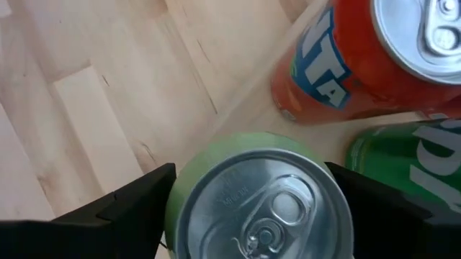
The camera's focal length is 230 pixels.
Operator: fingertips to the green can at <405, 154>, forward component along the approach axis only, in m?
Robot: I'd say 0.027 meters.
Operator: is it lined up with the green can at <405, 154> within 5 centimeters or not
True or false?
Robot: false
